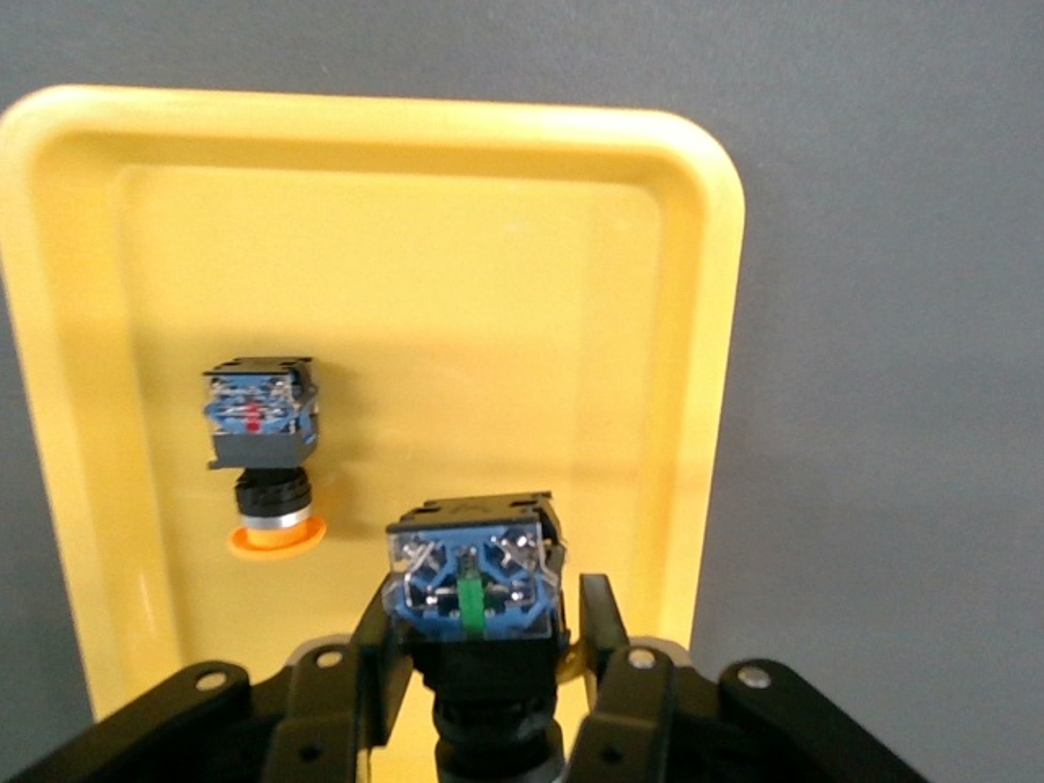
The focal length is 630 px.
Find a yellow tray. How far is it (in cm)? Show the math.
Position in the image: (501, 281)
Edges: (31, 407), (730, 318)
Span in pixels = sqrt((730 - 31)**2 + (407 - 318)**2) = 705 px
Physical span ~ 27.0 cm
Depth = focal length * physical span / span in pixels = 630 * 27.0 / 705 = 24.1 cm
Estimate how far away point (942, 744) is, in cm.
33.2
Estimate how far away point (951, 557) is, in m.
0.300
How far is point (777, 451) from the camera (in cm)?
28.4
